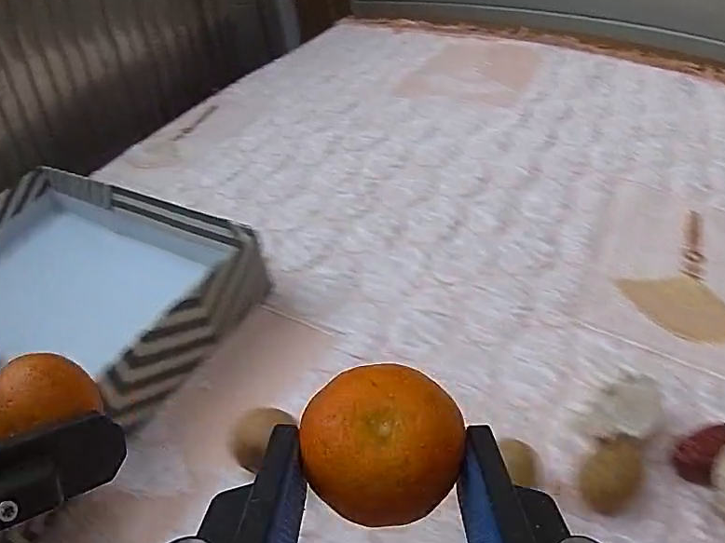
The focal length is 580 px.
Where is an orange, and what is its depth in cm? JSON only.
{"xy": [378, 437], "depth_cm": 10.6}
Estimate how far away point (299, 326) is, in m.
0.261
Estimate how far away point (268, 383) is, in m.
0.238
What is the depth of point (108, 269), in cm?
31.1
